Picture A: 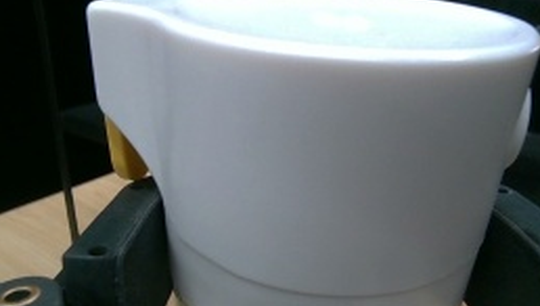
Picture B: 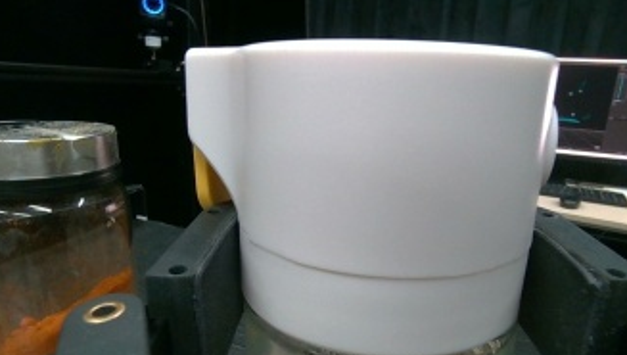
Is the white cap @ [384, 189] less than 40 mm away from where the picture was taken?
No.
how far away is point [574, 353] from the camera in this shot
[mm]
Roughly 68 mm.
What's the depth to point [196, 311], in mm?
Roughly 69 mm.
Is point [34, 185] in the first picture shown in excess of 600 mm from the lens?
Yes.
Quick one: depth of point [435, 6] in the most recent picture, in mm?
Roughly 2117 mm.
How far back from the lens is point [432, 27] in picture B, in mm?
Roughly 2142 mm.
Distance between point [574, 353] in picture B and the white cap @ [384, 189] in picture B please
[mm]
Roughly 47 mm.
